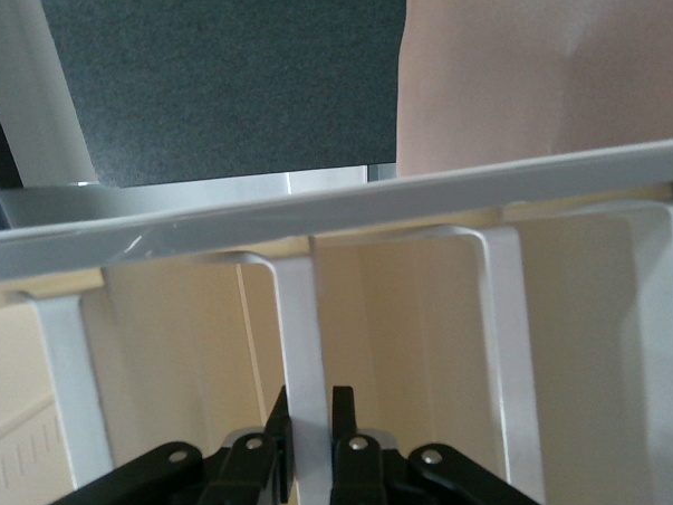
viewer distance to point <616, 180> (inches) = 5.3
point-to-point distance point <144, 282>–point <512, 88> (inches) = 10.2
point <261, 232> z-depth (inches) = 4.7
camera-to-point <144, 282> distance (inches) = 6.2
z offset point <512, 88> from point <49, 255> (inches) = 6.7
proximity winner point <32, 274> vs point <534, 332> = point <32, 274>
